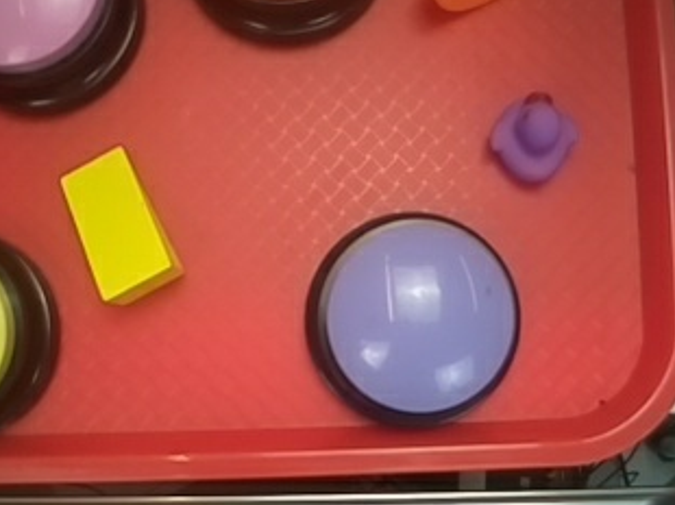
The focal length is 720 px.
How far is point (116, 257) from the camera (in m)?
0.28
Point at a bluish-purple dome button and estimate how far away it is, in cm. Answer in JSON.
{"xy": [414, 316], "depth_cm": 26.7}
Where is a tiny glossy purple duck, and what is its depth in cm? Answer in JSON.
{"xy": [530, 140], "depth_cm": 28.3}
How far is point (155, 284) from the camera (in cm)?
28.6
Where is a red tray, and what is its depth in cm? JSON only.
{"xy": [271, 419], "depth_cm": 29.6}
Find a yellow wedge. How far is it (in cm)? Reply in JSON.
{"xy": [120, 225], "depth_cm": 28.2}
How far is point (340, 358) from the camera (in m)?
0.27
